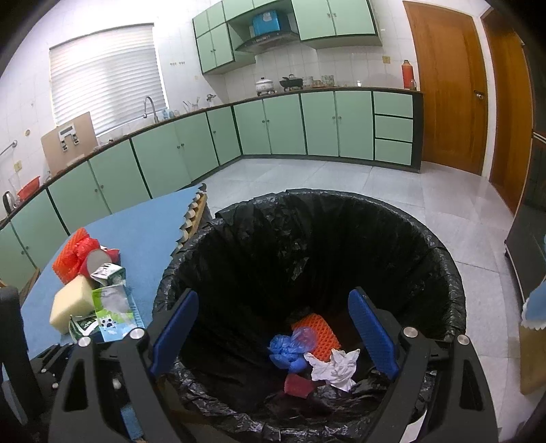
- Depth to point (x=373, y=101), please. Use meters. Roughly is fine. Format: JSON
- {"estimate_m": 1.44}
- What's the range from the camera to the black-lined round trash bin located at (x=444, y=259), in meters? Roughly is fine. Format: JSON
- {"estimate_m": 0.17}
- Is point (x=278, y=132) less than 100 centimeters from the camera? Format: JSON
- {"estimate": false}
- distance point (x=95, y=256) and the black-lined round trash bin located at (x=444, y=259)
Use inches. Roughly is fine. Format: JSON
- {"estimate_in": 18}
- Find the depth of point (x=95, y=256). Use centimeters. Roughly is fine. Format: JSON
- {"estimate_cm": 24}
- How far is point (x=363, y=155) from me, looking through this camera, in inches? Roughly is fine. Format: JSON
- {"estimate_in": 72}
